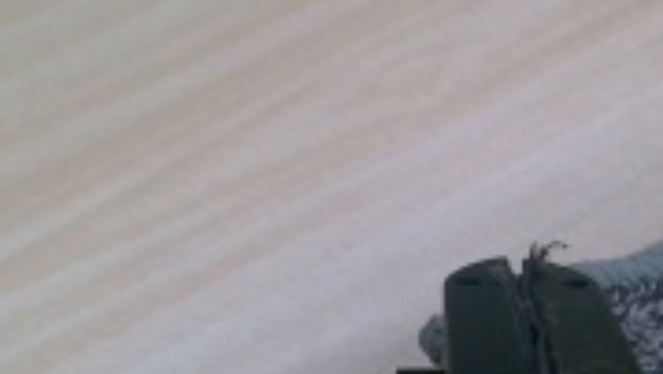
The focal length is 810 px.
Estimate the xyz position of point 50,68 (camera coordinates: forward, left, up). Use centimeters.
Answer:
(18.8, 5.9, 2.5)

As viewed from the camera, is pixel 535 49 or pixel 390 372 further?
pixel 535 49

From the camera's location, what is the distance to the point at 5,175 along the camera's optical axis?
0.571 feet

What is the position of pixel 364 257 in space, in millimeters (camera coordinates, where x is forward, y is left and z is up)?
(155, -7, -14)

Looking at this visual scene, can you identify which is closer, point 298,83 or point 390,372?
point 390,372

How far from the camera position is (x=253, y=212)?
0.534 feet

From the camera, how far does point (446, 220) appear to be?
6.17 inches

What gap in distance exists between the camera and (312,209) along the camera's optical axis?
162 mm

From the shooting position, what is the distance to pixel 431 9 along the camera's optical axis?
18.6cm

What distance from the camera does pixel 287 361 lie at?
0.145 m

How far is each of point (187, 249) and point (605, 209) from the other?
0.082 m

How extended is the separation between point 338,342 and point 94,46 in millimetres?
90

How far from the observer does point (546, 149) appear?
0.163 meters

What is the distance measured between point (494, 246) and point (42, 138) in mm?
96

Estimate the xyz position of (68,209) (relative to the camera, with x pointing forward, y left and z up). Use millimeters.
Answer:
(168, 51, -5)

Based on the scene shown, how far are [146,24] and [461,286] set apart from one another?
11.6 centimetres

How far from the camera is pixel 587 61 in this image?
174 millimetres

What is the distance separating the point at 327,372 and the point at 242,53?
7.6 centimetres

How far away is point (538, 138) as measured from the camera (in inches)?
6.47
